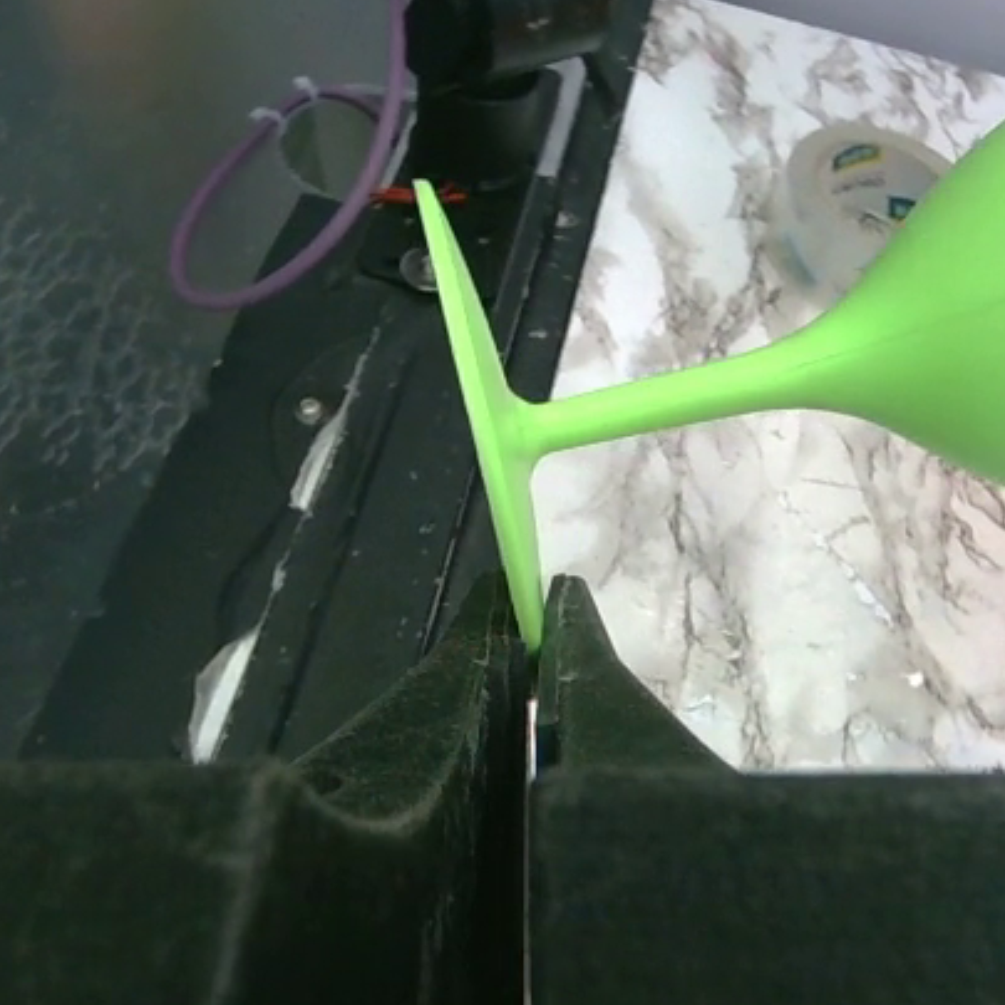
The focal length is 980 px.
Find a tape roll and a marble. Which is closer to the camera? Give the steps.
Tape roll: at (852, 182), depth ≈ 55.6 cm
Marble: at (830, 596), depth ≈ 42.0 cm
Depths: 42.0 < 55.6
Closer to the camera: marble
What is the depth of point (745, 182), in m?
0.570
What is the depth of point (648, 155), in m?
0.572
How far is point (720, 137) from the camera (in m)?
0.592
